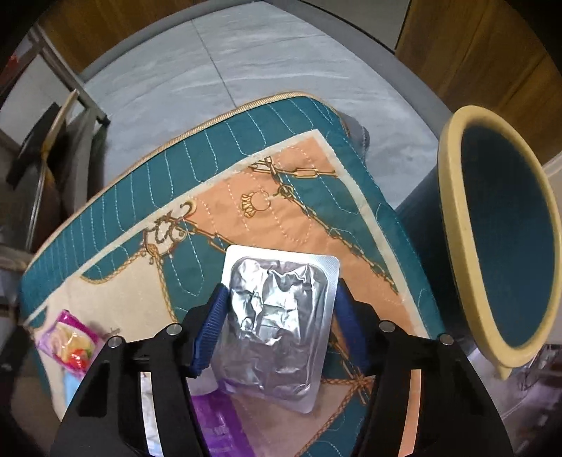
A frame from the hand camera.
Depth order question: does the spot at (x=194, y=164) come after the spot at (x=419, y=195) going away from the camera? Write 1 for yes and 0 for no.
0
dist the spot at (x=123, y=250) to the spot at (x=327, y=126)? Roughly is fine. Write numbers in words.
one hundred eighty-five millimetres
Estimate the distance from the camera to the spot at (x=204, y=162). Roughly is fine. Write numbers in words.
one hundred forty-six millimetres
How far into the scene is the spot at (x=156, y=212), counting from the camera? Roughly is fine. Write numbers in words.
one hundred forty-one millimetres
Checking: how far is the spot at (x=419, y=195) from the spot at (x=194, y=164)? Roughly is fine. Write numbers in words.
two hundred fifteen millimetres
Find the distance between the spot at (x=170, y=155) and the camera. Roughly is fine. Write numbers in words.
one hundred fifty millimetres
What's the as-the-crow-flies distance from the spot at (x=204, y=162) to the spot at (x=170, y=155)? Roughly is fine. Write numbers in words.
thirty-five millimetres
